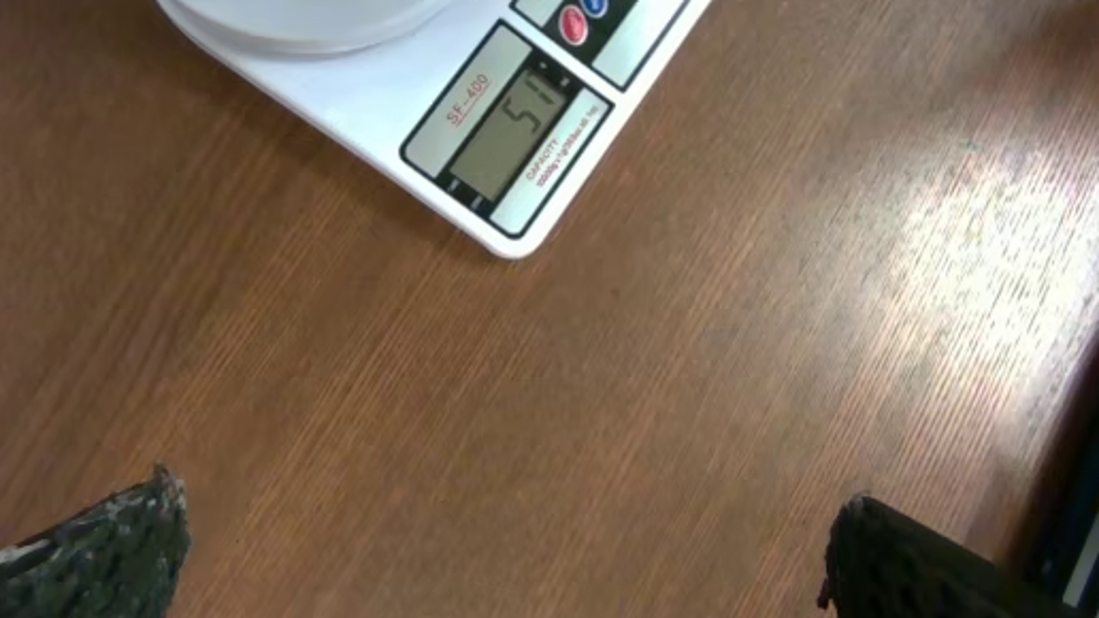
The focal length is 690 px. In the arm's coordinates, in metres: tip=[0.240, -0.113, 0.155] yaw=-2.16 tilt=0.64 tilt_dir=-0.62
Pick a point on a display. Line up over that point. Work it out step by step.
Display: pixel (490, 158)
Going straight down, the gripper lands at: (502, 452)
Gap right in the image: about -0.006 m
Gap up in the image: about 0.109 m
Image right, in the arm's axes = (cos(yaw), sin(yaw)) = (cos(-2.16), sin(-2.16)) = (-0.556, -0.831)
Image up, in the arm's axes = (-sin(yaw), cos(yaw)) = (0.831, -0.556)
Move = gap right * image right + gap up * image up = -0.006 * (-0.556, -0.831) + 0.109 * (0.831, -0.556) = (0.094, -0.056) m
Target = tip + move = (0.240, -0.113) + (0.094, -0.056) = (0.334, -0.169) m
Length of the move = sqrt(0.094^2 + (-0.056)^2) = 0.109 m
Lined up before moving (within 0.02 m)? 0.109 >= 0.02, so no
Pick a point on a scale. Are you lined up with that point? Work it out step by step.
Scale: pixel (467, 45)
Going straight down, the gripper lands at: (502, 452)
Gap right in the image: about -0.017 m
Gap up in the image: about 0.153 m
Image right, in the arm's axes = (cos(yaw), sin(yaw)) = (cos(-2.16), sin(-2.16)) = (-0.556, -0.831)
Image up, in the arm's axes = (-sin(yaw), cos(yaw)) = (0.831, -0.556)
Move = gap right * image right + gap up * image up = -0.017 * (-0.556, -0.831) + 0.153 * (0.831, -0.556) = (0.137, -0.071) m
Target = tip + move = (0.240, -0.113) + (0.137, -0.071) = (0.377, -0.184) m
Length of the move = sqrt(0.137^2 + (-0.071)^2) = 0.154 m
Lined up (within 0.02 m)? 0.154 >= 0.02, so no
